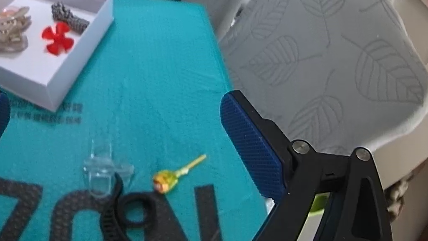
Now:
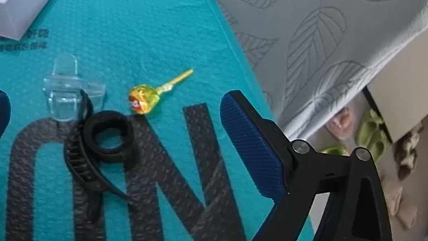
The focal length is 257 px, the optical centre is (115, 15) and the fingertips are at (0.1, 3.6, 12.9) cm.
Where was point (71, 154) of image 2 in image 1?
[104, 219]
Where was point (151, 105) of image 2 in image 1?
[170, 187]
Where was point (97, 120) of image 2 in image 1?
[127, 199]
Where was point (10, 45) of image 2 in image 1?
[46, 115]
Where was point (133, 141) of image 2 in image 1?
[152, 212]
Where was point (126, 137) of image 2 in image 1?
[147, 209]
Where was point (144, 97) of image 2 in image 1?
[165, 181]
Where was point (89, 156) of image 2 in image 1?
[118, 221]
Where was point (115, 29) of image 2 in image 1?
[143, 109]
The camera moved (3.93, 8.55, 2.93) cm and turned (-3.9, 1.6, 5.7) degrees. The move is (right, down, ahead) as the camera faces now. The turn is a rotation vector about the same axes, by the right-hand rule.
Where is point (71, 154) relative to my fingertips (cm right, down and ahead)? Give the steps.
Match in image 1: (104, 219)
Lens distortion: too large to triangulate
Depth ≈ 17.9 cm
Right of the camera ≈ -3.4 cm
Down from the camera ≈ 10.9 cm
From the fingertips = (right, down, depth) − fingertips = (-3.4, 10.9, 17.9) − (0.1, 3.6, 12.9) = (-3.5, 7.3, 5.0) cm
Between the fingers? no
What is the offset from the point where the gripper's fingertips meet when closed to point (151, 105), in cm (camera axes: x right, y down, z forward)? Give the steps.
Match in image 1: (170, 187)
Lens distortion: too large to triangulate
Depth ≈ 22.0 cm
Right of the camera ≈ 3.2 cm
Down from the camera ≈ 8.1 cm
From the fingertips = (right, down, depth) − fingertips = (3.2, 8.1, 22.0) − (0.1, 3.6, 12.9) = (3.1, 4.5, 9.1) cm
Between the fingers? no
